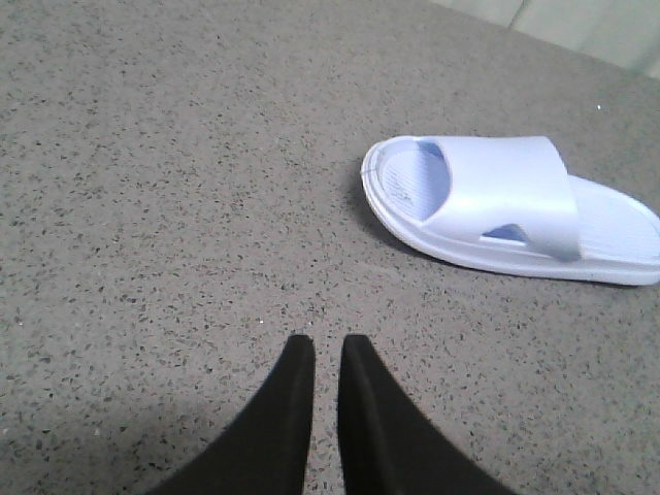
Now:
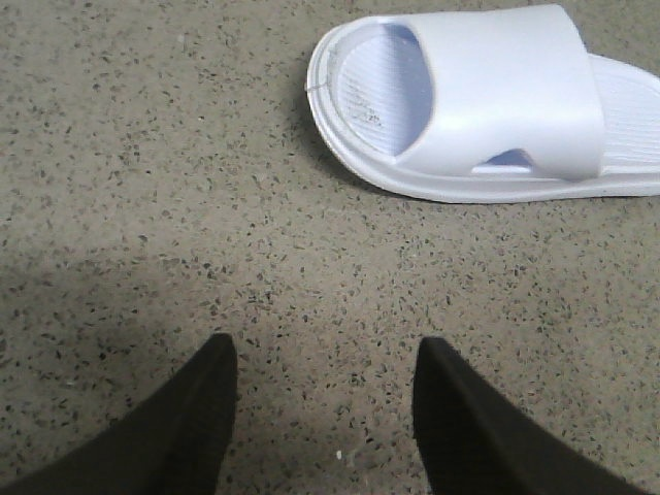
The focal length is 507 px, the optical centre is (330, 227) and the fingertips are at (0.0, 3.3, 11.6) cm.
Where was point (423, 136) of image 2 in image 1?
[442, 207]
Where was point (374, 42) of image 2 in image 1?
[410, 153]
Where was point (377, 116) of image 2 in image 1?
[410, 197]
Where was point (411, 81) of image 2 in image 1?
[435, 181]
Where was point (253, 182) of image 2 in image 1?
[317, 233]
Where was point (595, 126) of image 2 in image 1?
[572, 216]
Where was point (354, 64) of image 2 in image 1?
[395, 163]
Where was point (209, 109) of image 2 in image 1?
[291, 184]
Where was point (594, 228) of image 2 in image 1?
[586, 305]
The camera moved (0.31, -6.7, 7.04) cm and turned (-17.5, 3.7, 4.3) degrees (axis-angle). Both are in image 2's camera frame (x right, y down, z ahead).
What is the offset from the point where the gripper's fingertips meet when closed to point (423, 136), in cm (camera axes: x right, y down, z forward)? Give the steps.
Same point in image 1: (442, 207)
Lens distortion: small
With the camera's turn undone = (442, 207) rotated by (17.5, -3.7, -4.3) degrees = (406, 38)
Disparity in y = 38 - 136 = -98 px
Pixels from centre = 38 - 227 = -189 px
Depth = (focal length * move down - pixels from centre * move ahead) / disparity = (507 * (-6.7) - (-189) * 7.04) / (-98) = (-3396.9 - (-1330.56)) / (-98) = -2066.34 / (-98) = 21.1 cm
Right of the camera = (x - centre x) * depth / focal length = (423 - 330) * 21.1 / 507 = 3.9 cm
Down from the camera = (y - centre y) * depth / focal length = (136 - 227) * 21.1 / 507 = -3.8 cm
From the fingertips = (right, down, depth) - fingertips = (3.9, -3.8, 21.1) - (0.0, 3.3, 11.6) = (3.9, -7.1, 9.5) cm
Would the fingertips close on that exact spot? no
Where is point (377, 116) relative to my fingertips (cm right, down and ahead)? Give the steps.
Same point in image 1: (410, 197)
Lens distortion: small
With the camera's turn undone = (410, 197) rotated by (17.5, -3.7, -4.3) degrees = (372, 29)
Disparity in y = 29 - 116 = -87 px
Pixels from centre = 29 - 227 = -198 px
Depth = (focal length * move down - pixels from centre * move ahead) / disparity = (507 * (-6.7) - (-198) * 7.04) / (-87) = (-3396.9 - (-1393.92)) / (-87) = -2002.98 / (-87) = 23.0 cm
Right of the camera = (x - centre x) * depth / focal length = (377 - 330) * 23.0 / 507 = 2.1 cm
Down from the camera = (y - centre y) * depth / focal length = (116 - 227) * 23.0 / 507 = -5.0 cm
From the fingertips = (right, down, depth) - fingertips = (2.1, -5.0, 23.0) - (0.0, 3.3, 11.6) = (2.1, -8.3, 11.4) cm
Would the fingertips close on that exact spot? no
